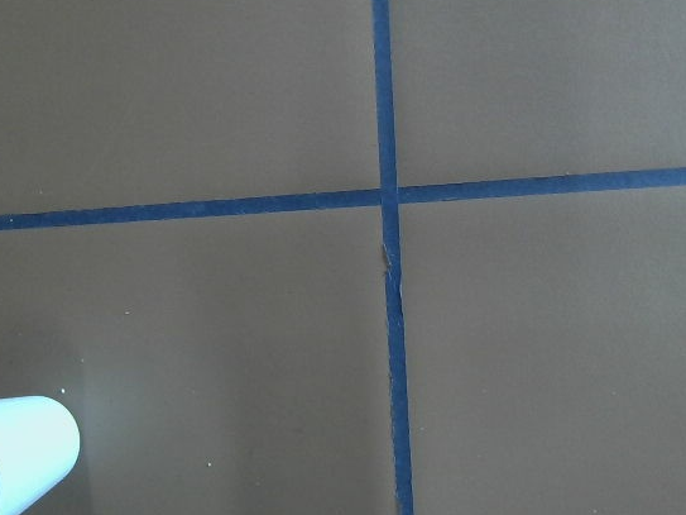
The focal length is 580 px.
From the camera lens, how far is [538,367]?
0.334 meters

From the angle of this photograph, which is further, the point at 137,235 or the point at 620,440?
the point at 137,235

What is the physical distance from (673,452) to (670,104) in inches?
7.78

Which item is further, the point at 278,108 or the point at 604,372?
the point at 278,108

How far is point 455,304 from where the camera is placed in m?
0.342

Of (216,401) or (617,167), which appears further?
(216,401)

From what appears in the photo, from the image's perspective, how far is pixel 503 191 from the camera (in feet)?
1.111

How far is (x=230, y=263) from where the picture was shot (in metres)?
0.363

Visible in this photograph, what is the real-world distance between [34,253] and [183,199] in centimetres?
10.6

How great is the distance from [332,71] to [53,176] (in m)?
0.191

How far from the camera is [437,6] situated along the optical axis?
0.346m

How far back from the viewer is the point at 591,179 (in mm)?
331

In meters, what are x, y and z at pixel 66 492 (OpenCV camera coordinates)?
(-0.176, 0.150, 0.379)

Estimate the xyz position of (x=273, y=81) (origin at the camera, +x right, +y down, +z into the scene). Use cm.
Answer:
(-4.2, -10.7, 36.1)

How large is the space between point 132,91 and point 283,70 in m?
0.098

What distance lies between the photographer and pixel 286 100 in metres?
0.359

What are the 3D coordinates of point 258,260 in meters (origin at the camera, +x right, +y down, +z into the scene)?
(-0.052, 0.002, 0.361)

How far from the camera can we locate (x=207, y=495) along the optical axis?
0.364 m

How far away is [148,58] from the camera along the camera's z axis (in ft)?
1.224

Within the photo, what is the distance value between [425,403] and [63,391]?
0.753 ft

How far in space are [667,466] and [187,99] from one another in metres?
0.358
